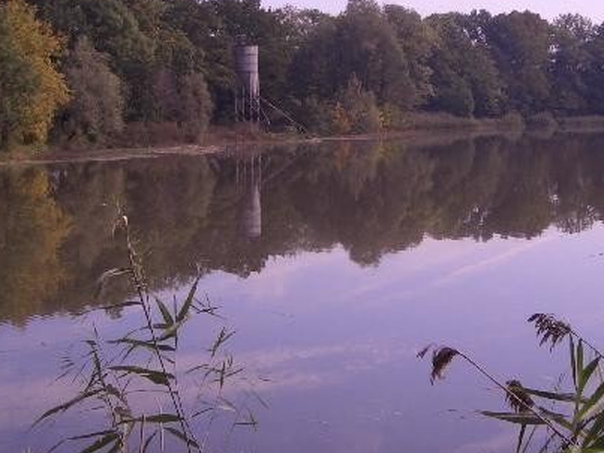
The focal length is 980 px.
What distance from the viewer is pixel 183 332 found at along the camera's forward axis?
9042 millimetres

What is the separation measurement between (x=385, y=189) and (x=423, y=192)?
113cm

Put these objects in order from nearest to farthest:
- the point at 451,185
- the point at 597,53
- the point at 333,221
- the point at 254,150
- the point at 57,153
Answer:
1. the point at 333,221
2. the point at 451,185
3. the point at 57,153
4. the point at 254,150
5. the point at 597,53

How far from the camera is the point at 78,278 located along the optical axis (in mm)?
12356

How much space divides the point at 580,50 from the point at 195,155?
142 ft

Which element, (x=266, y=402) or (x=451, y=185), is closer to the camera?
(x=266, y=402)

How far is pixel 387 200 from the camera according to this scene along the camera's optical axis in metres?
21.6

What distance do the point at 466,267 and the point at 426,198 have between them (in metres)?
9.40

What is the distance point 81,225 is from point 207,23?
33340 mm

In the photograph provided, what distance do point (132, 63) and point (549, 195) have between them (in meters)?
24.5

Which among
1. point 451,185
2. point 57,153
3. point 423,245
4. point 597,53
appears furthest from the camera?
point 597,53

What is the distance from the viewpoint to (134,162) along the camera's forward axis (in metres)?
34.1

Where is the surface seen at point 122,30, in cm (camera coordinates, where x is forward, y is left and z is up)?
(4163, 751, 821)

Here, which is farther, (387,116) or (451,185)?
(387,116)

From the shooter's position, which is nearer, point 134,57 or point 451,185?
point 451,185

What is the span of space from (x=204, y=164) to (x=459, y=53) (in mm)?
35196

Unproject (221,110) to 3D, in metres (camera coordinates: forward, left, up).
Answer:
(49.84, 4.06, 5.86)

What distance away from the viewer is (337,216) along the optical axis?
18.6 m

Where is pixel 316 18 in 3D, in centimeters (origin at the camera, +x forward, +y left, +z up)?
(6401, -98, 1359)

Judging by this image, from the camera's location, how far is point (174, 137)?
4232 centimetres

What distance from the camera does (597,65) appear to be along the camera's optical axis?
72.5 metres

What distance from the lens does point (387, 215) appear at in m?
18.9

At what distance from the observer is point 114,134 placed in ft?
131
